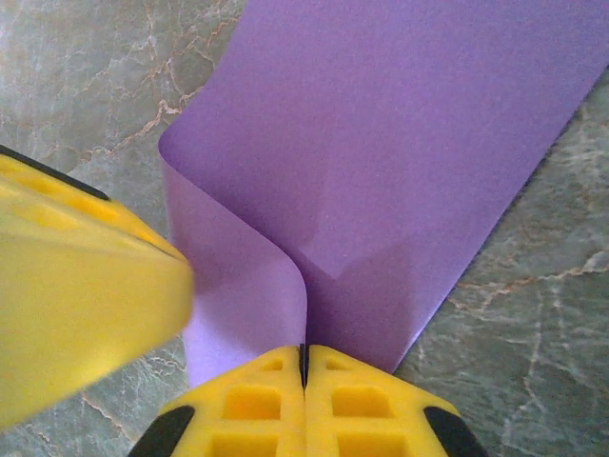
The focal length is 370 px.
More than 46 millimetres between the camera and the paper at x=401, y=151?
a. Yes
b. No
a
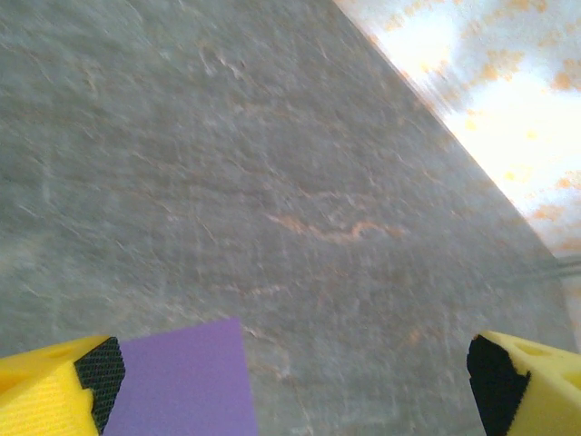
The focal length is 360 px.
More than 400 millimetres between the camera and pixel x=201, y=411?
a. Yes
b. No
b
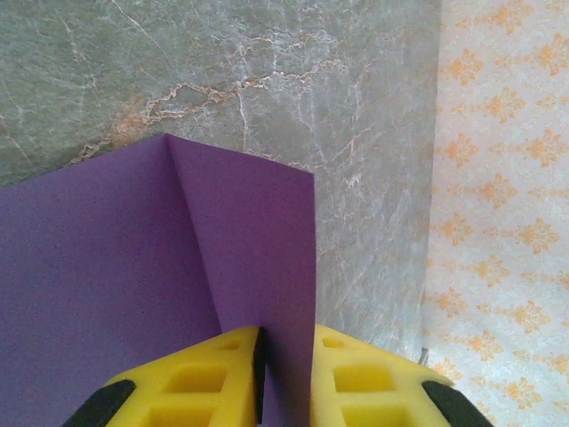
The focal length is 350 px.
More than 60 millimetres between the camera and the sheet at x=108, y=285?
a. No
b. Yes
b
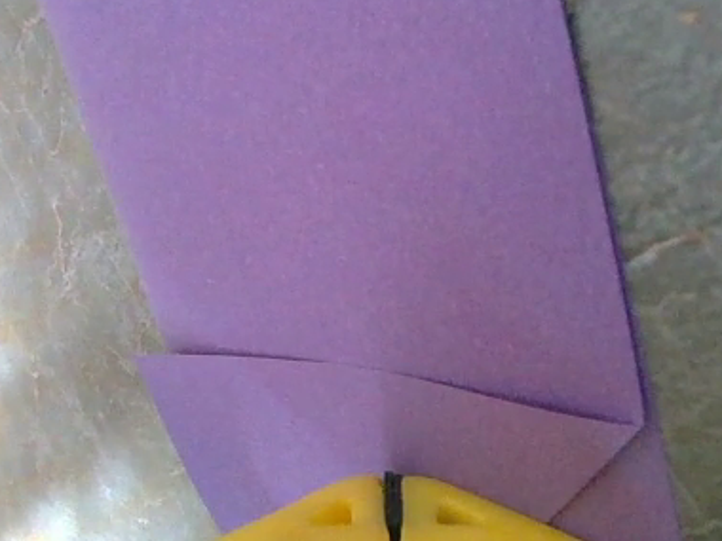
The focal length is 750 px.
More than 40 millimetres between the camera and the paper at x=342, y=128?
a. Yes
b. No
a
